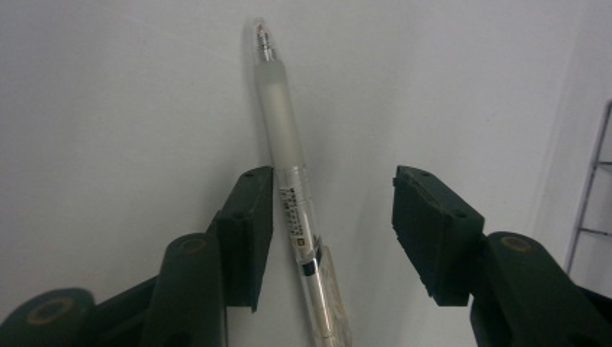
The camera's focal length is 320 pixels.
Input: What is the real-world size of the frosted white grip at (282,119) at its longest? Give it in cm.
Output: about 3.8 cm
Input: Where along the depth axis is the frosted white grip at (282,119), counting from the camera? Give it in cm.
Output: about 11.6 cm
